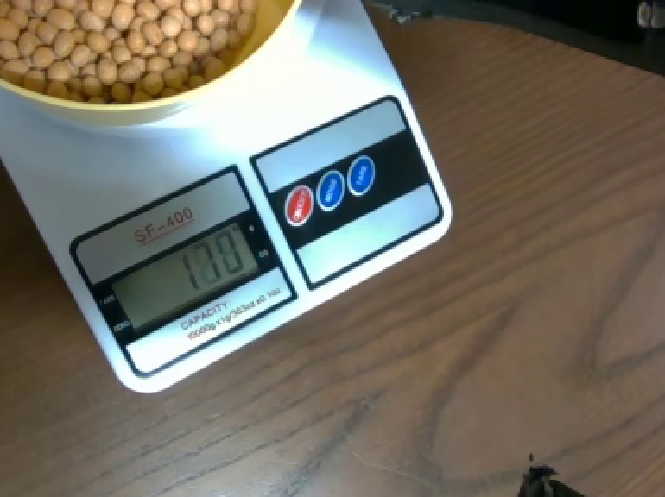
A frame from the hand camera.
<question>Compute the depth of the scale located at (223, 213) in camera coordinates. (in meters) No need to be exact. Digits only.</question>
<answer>0.21</answer>
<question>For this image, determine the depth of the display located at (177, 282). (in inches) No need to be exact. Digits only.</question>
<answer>8</answer>
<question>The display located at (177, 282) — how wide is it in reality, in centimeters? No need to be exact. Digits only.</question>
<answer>2</answer>
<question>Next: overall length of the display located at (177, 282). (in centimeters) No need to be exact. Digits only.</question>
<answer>5</answer>
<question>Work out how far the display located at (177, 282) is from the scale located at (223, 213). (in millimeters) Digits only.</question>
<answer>31</answer>
